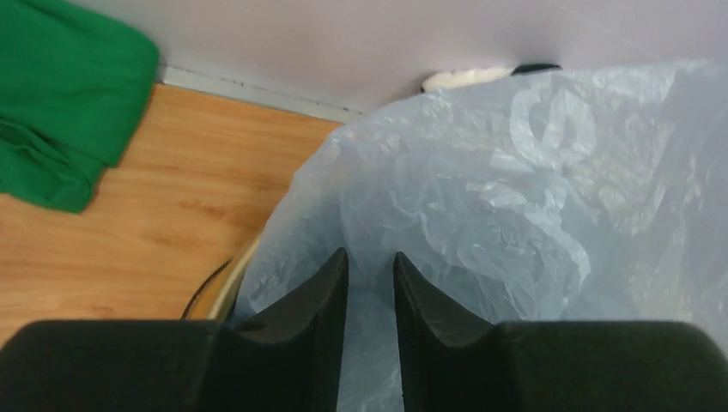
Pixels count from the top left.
Which is closest to the camera between the spot at pixel x=555, y=142 and the spot at pixel x=280, y=113? Answer: the spot at pixel x=555, y=142
Which is at a greater distance from the camera, the spot at pixel x=513, y=33 or the spot at pixel x=664, y=116? Answer: the spot at pixel x=513, y=33
Does the spot at pixel x=204, y=189 sit beyond the 0.7 meters mark from the camera? Answer: no
Camera-to-spot at pixel x=404, y=61 range? Roughly is fine. Answer: 0.42 meters
